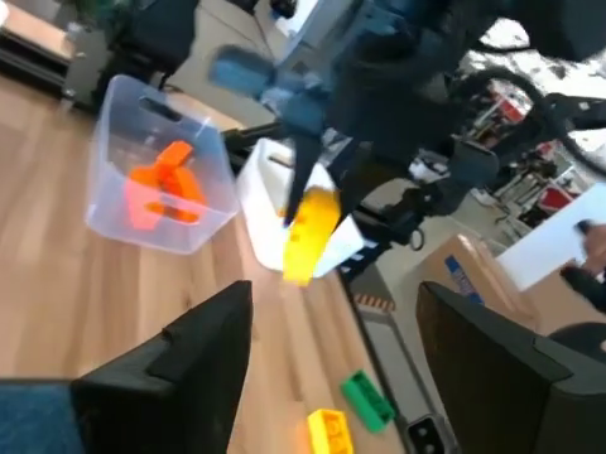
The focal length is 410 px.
Prompt: Can you tell how far the point at (258,154) is from the camera?
Response: Approx. 60.0 centimetres

Prompt: Estimate the distance between the camera and the point at (364,303).
Response: Approx. 223.9 centimetres

Prompt: Where along the depth axis is the point at (134,233), counting from the camera?
Response: Approx. 41.8 centimetres

Prompt: Would you say the point at (59,290) or the point at (158,307) is farther from the camera?
Response: The point at (158,307)

Prompt: How far off is the point at (6,183) from whoever took this picture?
Response: Approx. 37.8 centimetres

Prompt: Can you tell how far the point at (495,375) is from the camera?
Response: Approx. 7.4 centimetres

Prompt: Taking depth into account, what's the distance between the point at (364,303) and the point at (258,154)?
Response: Approx. 176.7 centimetres

